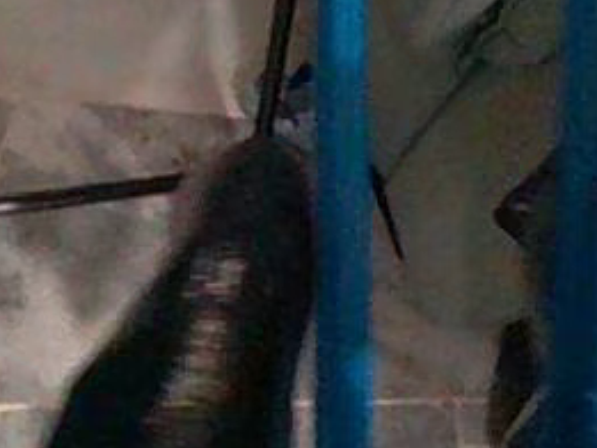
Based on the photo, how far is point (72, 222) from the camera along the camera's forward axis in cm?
81.5

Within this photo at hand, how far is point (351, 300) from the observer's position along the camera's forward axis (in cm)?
9.2

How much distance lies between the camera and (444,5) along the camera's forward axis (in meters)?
0.653

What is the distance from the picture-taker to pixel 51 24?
898mm

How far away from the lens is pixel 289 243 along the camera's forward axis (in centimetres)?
8.1

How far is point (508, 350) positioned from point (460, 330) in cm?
5.2

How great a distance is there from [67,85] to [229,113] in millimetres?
154

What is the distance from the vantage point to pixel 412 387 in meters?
0.842

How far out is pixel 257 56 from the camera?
94.7cm

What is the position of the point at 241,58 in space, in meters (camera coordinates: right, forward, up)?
(-0.058, 0.940, 0.168)

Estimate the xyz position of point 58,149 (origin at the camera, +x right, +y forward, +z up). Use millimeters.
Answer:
(-215, 842, 67)

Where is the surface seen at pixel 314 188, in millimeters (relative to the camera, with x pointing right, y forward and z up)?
(2, 95, 4)

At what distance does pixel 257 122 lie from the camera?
839 millimetres

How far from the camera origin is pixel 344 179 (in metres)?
0.097
